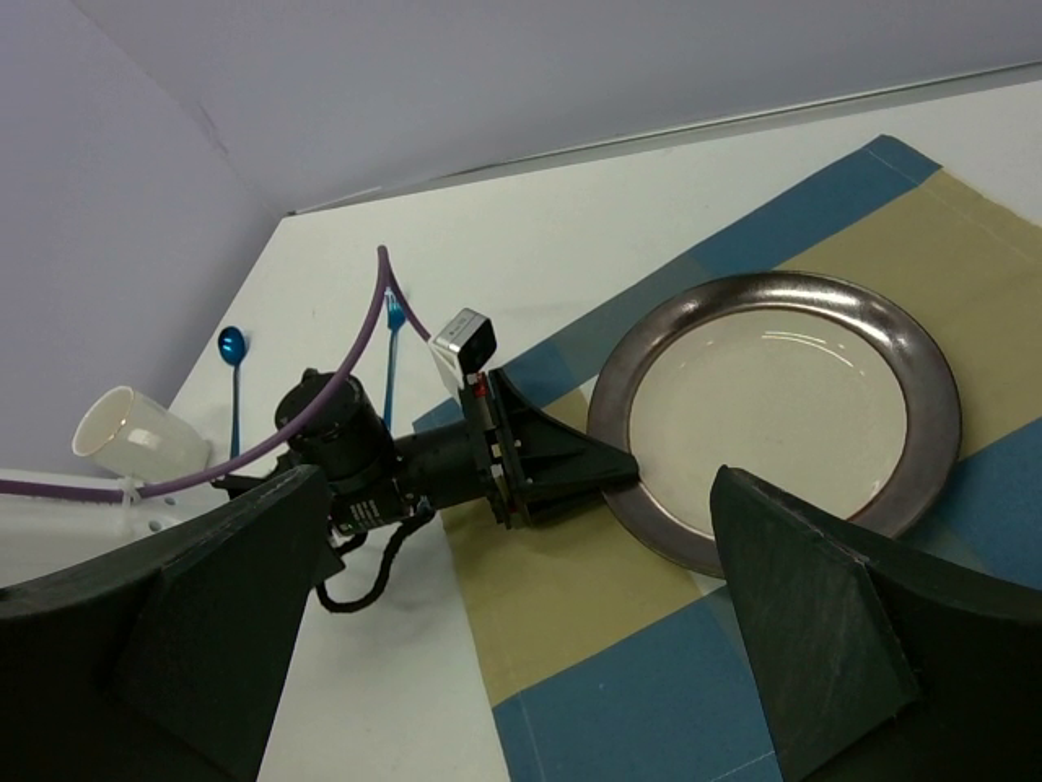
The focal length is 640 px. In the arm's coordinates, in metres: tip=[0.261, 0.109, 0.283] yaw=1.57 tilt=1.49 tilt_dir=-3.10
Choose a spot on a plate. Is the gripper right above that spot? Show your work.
Plate: at (782, 416)
Spot straight below the gripper: (750, 694)
Error right in the image ≈ 0.055 m
Error up in the image ≈ 0.165 m
Image right, in the arm's axes = (cos(yaw), sin(yaw)) = (cos(1.57), sin(1.57)) = (0.001, 1.000)
Image up, in the arm's axes = (-sin(yaw), cos(yaw)) = (-1.000, 0.001)
Move = error right · image right + error up · image up = 0.055 · (0.001, 1.000) + 0.165 · (-1.000, 0.001) = (-0.165, 0.055) m
New position = tip + move = (0.261, 0.109) + (-0.165, 0.055) = (0.096, 0.164) m
Distance to move = √((-0.165)² + 0.055²) = 0.174 m
Lined up (within 0.02 m)? 0.174 ≥ 0.02, so no
